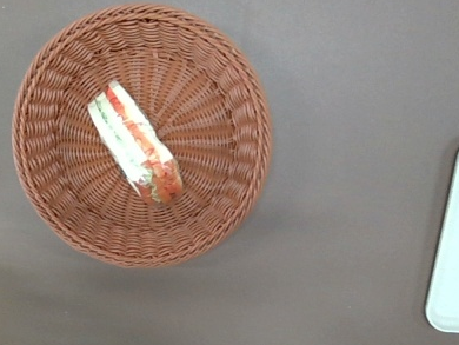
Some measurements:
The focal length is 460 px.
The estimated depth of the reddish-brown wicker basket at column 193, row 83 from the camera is 540 mm.
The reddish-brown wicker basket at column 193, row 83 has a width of 292 mm.
